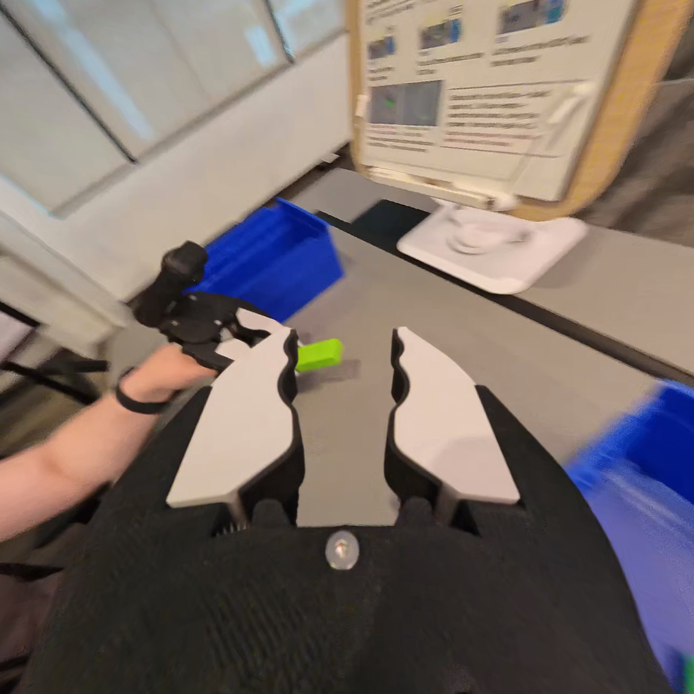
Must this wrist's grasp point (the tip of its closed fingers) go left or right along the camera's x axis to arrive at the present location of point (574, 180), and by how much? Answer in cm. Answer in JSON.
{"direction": "right", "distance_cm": 18.3}

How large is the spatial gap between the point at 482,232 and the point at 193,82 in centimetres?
287.8

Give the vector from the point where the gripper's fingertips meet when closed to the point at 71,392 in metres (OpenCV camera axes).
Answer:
(-0.842, 0.145, 0.745)

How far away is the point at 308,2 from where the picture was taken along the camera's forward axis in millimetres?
2330

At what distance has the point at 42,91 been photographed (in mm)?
1847

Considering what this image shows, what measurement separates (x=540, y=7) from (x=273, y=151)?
3.011 metres

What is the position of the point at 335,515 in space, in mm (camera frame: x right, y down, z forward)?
(-12, 173, 299)

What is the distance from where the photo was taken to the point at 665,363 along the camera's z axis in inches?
10.74

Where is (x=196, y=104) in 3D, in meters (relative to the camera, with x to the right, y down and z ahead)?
(-1.177, -1.891, 2.272)

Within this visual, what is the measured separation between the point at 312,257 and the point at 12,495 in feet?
1.613

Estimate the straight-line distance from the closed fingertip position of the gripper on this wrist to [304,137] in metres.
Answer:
3.284

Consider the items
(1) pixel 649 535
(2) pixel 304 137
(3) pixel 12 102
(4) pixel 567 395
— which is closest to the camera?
(1) pixel 649 535

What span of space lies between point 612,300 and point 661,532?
230 millimetres

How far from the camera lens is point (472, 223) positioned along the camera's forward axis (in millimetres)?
466

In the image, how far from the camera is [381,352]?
0.400 m

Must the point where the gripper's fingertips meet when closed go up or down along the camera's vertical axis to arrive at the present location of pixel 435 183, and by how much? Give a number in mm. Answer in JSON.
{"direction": "up", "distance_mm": 182}

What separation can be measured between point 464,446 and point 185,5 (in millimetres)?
3257

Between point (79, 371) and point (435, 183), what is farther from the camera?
point (79, 371)

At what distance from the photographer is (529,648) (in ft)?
0.131

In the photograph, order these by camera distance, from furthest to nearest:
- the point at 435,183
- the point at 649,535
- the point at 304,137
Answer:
the point at 304,137 → the point at 435,183 → the point at 649,535

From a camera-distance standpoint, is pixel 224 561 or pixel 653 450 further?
pixel 653 450

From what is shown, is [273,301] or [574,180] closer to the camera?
[574,180]

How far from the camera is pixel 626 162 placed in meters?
1.453

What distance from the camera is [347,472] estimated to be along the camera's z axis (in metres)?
0.321

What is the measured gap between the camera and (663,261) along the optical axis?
1.088ft

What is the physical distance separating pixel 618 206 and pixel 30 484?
2.040 m

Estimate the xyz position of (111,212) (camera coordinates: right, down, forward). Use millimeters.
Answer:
(-1839, -1049, 2274)
